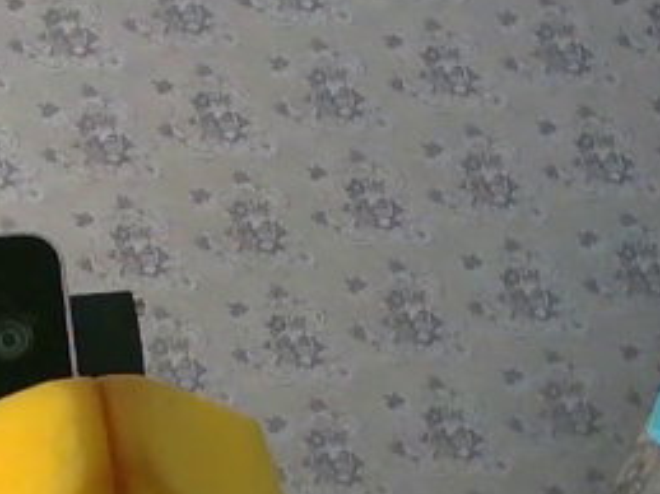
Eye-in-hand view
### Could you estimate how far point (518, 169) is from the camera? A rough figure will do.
about 74 cm

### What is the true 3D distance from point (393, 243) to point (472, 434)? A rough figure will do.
about 14 cm

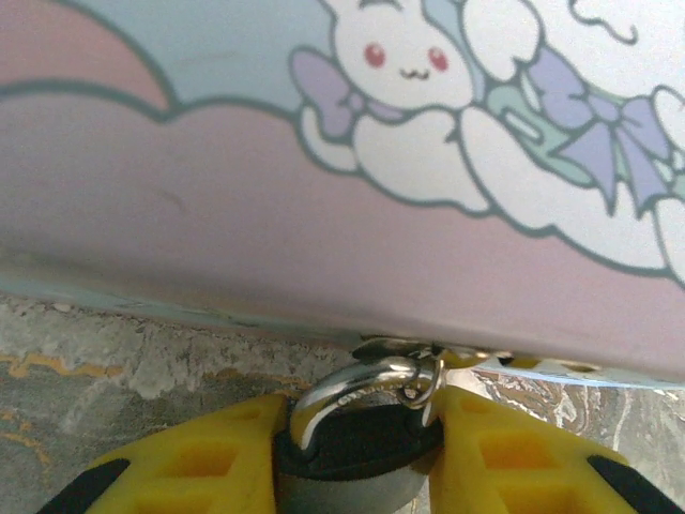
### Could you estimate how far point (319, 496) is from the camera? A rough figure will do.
about 7 cm

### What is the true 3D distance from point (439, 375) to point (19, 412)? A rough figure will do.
about 8 cm

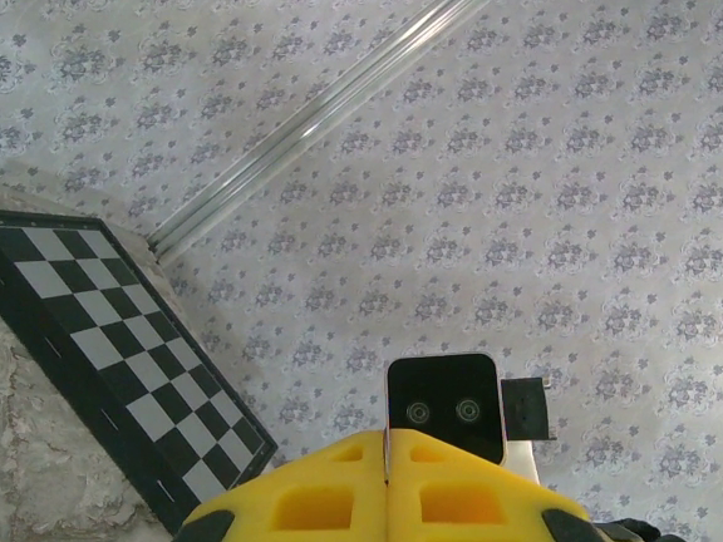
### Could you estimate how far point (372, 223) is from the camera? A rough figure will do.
about 73 cm

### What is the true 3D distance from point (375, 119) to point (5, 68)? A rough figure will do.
about 47 cm

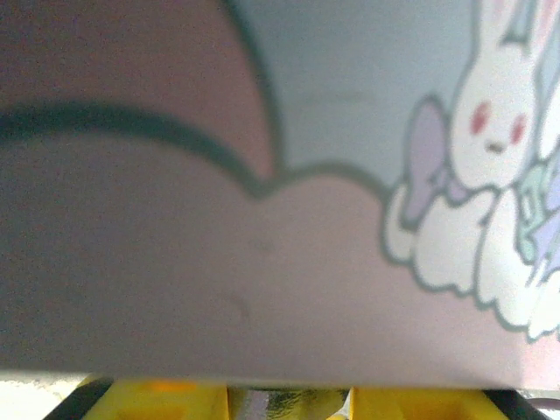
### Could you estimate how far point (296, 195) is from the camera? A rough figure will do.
about 4 cm

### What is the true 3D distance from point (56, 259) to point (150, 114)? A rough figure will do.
about 2 cm

